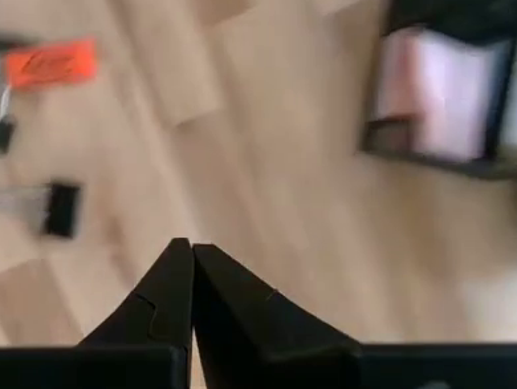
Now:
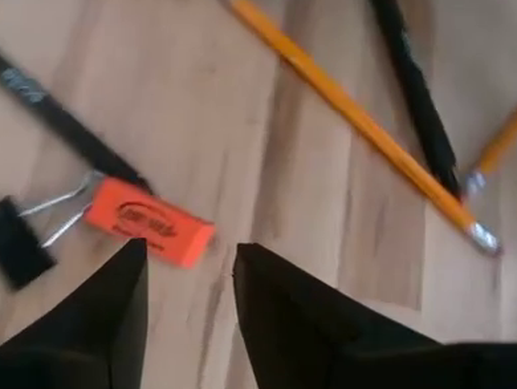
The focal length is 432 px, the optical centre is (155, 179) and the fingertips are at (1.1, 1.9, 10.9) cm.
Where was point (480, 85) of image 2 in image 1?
out of view
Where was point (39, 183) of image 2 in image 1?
out of view
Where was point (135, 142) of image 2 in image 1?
[8, 12]
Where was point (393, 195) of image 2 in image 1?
out of view
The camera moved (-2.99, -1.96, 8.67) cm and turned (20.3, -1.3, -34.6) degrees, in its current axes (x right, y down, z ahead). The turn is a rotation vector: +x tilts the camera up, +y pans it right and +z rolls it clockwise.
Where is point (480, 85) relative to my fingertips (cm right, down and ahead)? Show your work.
Match in image 1: out of view, so can't triangulate
Estimated depth ≈ 22.6 cm
Right of the camera ≈ 17.3 cm
Down from the camera ≈ -5.0 cm
Offset = (right, down, depth) − fingertips = (17.3, -5.0, 22.6) − (1.1, 1.9, 10.9) = (16.2, -6.9, 11.7) cm
Between the fingers? no
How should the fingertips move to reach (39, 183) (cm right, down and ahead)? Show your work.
Match in image 1: out of view, so can't triangulate
Estimated depth ≈ 17.2 cm
Right of the camera = (x − centre x) × depth / focal length = (39 − 155) × 17.2 / 432 = -4.6 cm
Down from the camera = (y − centre y) × depth / focal length = (183 − 179) × 17.2 / 432 = 0.2 cm
Offset = (right, down, depth) − fingertips = (-4.6, 0.2, 17.2) − (1.1, 1.9, 10.9) = (-5.7, -1.7, 6.3) cm
Between the fingers? no
